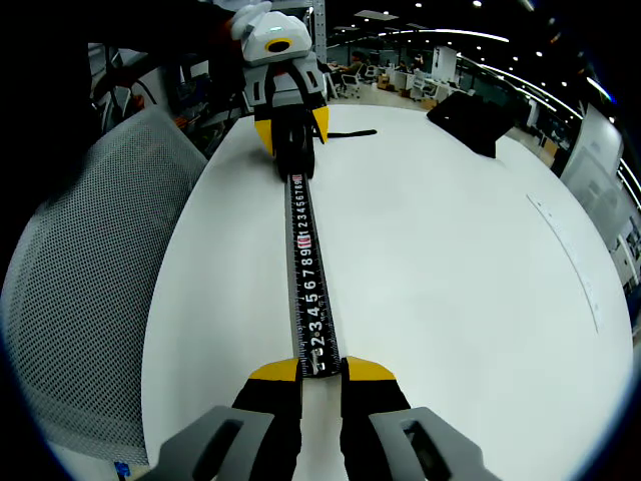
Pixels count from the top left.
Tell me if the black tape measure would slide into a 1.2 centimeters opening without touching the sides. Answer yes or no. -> no
